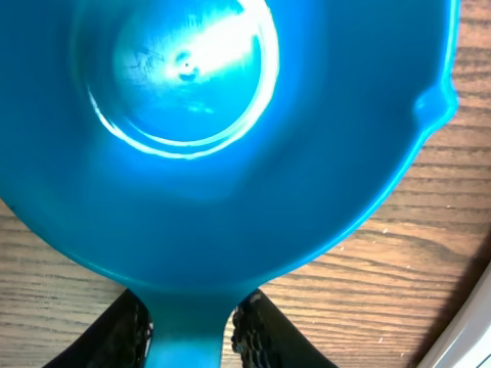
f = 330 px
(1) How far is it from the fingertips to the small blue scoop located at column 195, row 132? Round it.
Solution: roughly 0.05 m
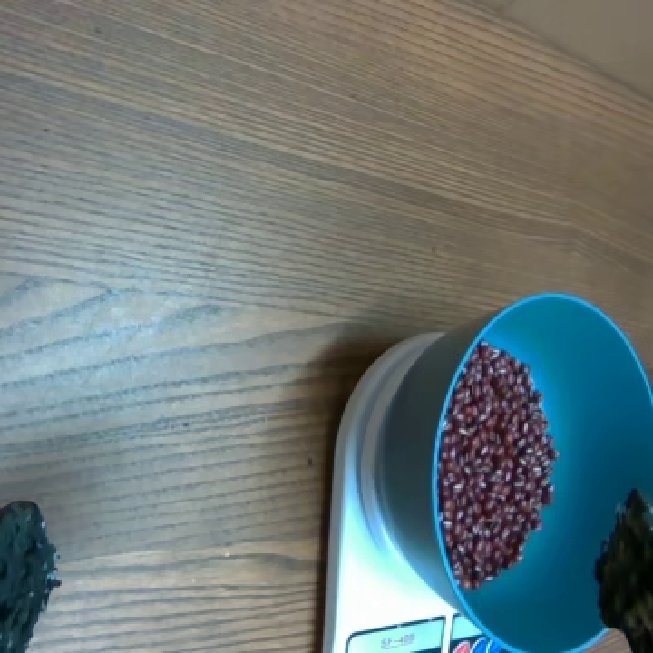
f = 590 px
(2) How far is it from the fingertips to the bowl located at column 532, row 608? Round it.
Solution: roughly 0.25 m
